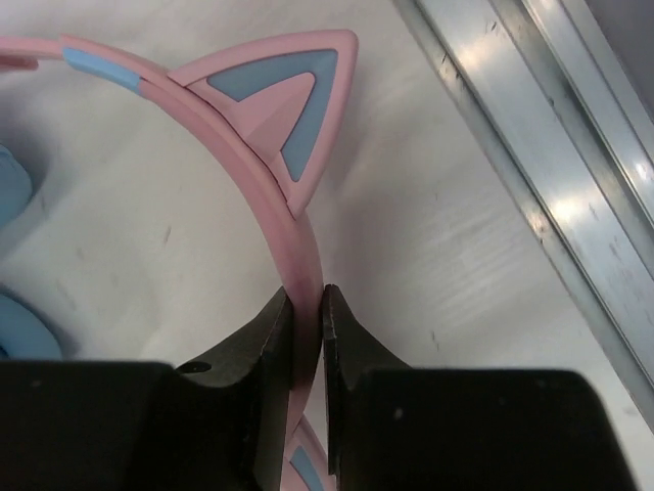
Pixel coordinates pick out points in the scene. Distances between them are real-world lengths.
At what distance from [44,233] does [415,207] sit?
0.163 m

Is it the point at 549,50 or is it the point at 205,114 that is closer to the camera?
the point at 205,114

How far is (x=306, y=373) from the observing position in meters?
0.131

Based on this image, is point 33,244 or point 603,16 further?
point 33,244

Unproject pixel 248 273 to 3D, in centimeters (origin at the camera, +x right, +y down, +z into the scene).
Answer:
(-3.3, 0.9, 16.9)

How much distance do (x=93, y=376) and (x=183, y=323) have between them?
6.07 inches

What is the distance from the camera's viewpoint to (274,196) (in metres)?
0.115

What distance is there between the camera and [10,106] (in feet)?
0.542

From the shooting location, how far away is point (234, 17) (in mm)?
144

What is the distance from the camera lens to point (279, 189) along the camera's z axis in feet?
0.383

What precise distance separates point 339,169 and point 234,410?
11.5 centimetres

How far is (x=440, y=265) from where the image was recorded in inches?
6.14

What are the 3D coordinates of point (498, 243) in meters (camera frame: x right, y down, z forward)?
(0.065, -0.003, 0.151)

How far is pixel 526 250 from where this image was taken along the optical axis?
150 mm

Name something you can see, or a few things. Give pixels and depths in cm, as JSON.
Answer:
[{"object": "metal rail", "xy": [531, 175], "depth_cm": 14.5}]

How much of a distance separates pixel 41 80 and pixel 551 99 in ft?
0.652

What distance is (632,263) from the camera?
15.2cm
